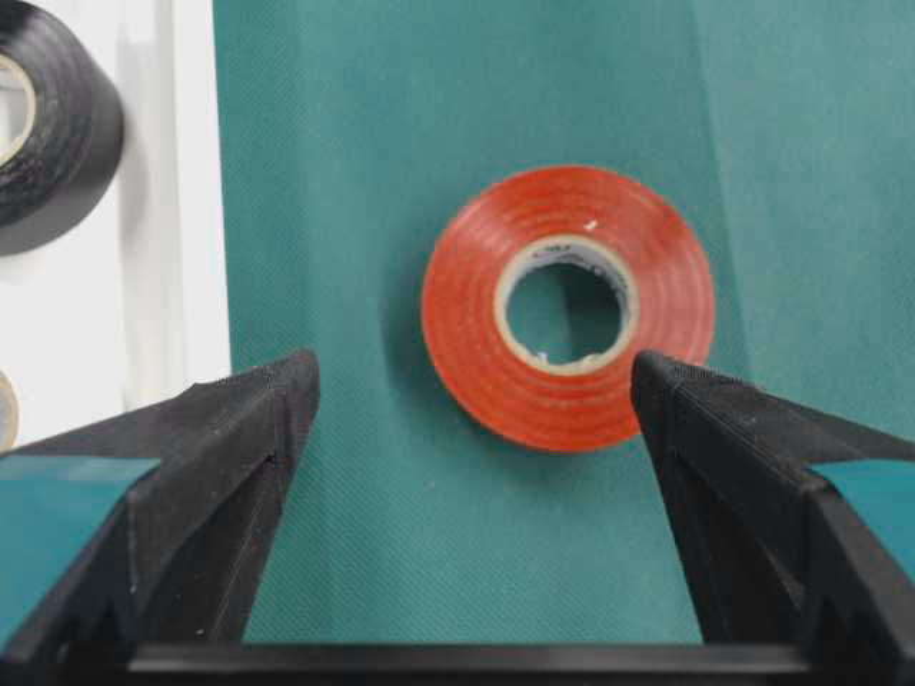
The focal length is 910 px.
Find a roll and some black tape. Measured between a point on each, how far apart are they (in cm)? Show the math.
Roll: pixel (586, 217), depth ≈ 23.3 cm
Black tape: pixel (59, 175), depth ≈ 24.1 cm
Difference in the image plane ≈ 13.9 cm
Depth difference = 24.1 - 23.3 = 0.8 cm
Total distance = sqrt(difference in the image plane^2 + depth difference^2) = sqrt(13.9^2 + 0.8^2) = 13.9 cm
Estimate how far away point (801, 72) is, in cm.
25.7
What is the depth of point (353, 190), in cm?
25.8
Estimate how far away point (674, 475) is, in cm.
14.0
